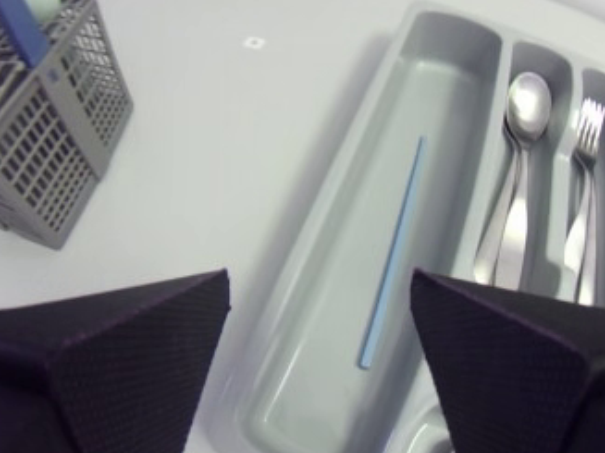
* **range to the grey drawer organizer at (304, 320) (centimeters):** 24.1
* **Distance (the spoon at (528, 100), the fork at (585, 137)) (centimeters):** 6.1
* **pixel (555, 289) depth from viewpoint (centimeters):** 20.3
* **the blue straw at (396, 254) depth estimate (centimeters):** 26.1
